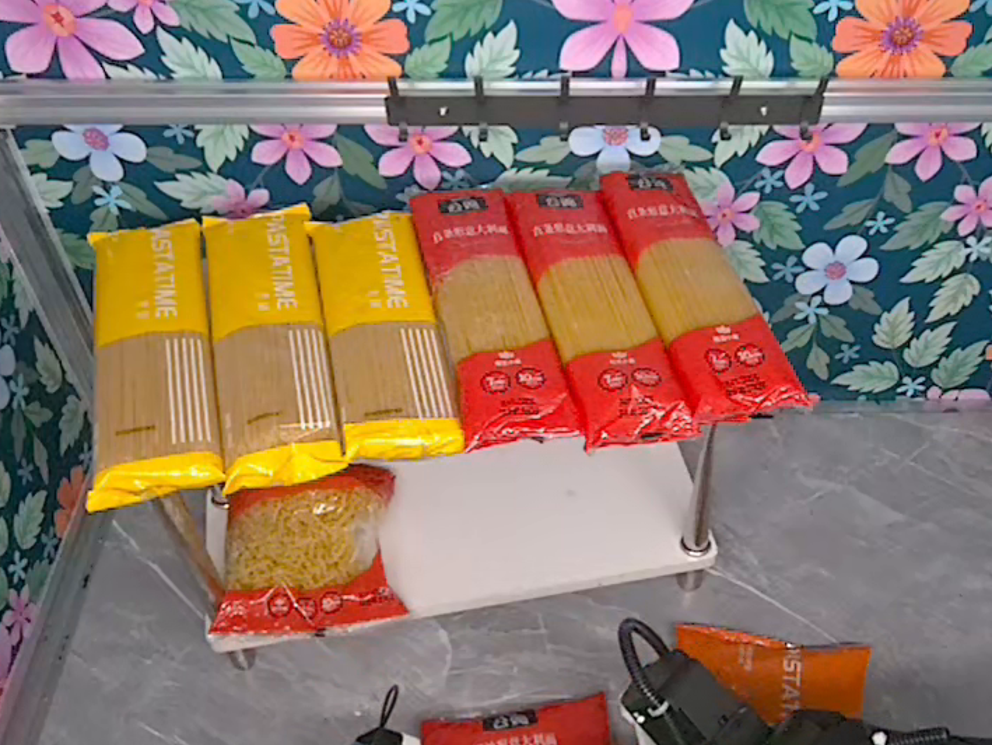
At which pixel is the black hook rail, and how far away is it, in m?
(477, 111), 0.936 m
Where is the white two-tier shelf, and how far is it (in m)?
(470, 531), 1.024 m
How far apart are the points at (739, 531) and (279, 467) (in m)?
0.575
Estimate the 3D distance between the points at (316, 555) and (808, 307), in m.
0.612
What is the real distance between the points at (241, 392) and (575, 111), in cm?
42.5
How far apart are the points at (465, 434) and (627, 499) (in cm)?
37.6
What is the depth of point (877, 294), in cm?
114.6
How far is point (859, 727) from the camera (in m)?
0.647
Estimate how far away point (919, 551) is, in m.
1.106
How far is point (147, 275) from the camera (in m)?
0.816
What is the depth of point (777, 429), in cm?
121.3
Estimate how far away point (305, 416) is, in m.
0.711
